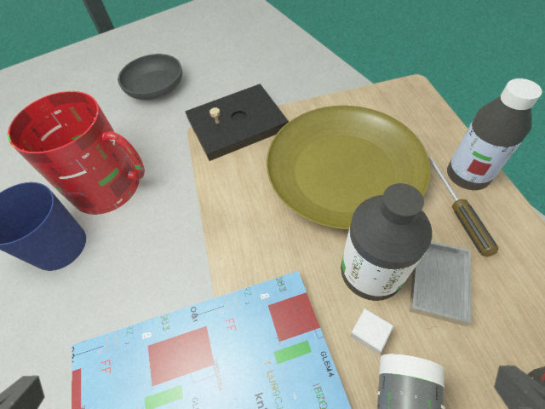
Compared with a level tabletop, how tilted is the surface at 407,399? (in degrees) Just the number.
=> 19
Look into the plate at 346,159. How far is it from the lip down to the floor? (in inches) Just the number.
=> 0.9
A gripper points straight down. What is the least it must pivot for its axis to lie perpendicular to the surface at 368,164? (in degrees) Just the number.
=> 0
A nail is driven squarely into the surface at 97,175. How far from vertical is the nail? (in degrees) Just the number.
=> 89
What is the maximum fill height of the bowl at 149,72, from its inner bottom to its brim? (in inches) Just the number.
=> 0.9
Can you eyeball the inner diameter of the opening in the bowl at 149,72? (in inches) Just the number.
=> 3.8
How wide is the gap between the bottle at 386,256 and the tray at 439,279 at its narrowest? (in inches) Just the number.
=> 0.3
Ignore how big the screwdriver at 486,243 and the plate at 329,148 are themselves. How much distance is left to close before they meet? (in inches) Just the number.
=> 0.6
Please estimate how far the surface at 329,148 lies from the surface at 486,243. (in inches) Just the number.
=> 8.6
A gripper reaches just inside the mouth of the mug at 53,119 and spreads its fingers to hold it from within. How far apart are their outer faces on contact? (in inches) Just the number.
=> 3.6
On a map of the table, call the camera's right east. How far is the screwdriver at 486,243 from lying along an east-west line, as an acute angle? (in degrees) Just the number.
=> 77
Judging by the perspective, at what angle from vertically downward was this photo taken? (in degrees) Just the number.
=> 34
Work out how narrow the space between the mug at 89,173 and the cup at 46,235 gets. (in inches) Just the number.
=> 0.4
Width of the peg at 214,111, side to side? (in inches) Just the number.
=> 0.6
